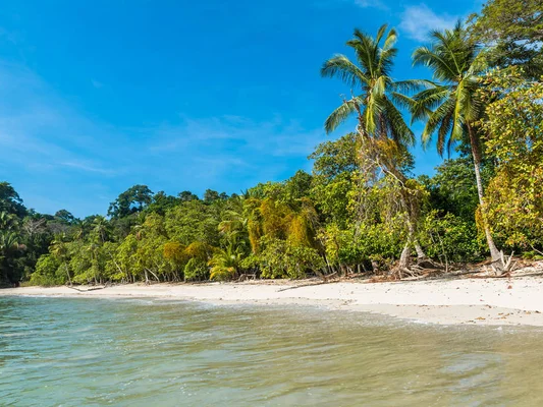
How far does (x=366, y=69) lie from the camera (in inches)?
867

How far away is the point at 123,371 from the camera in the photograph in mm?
5511

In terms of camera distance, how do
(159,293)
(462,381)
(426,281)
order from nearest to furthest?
(462,381)
(426,281)
(159,293)

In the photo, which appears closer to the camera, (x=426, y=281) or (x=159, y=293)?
(x=426, y=281)

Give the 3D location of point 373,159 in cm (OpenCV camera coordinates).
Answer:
(462, -201, 1817)

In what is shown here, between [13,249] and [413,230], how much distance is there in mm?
61112

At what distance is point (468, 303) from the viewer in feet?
32.1

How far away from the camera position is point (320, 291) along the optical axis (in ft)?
56.2

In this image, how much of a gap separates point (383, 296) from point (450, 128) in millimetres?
11347

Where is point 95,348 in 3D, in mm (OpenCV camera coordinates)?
(-3456, 2845, 7673)

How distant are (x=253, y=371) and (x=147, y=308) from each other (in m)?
12.5

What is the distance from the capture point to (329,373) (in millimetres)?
4625

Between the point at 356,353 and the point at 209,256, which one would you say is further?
the point at 209,256

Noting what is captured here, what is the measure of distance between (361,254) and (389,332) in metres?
15.0

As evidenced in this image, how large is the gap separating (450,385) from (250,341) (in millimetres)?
4027

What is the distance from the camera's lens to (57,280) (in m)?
51.2

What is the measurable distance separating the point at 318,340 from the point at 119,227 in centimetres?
5623

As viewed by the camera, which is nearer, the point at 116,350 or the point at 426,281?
the point at 116,350

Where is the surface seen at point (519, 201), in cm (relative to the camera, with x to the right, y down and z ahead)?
(697, -4, 1138)

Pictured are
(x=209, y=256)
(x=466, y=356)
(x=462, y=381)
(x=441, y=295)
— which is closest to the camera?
(x=462, y=381)

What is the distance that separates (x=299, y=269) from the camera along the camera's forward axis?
71.9 feet

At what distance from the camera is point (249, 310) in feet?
42.2

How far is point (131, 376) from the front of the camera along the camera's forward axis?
518cm
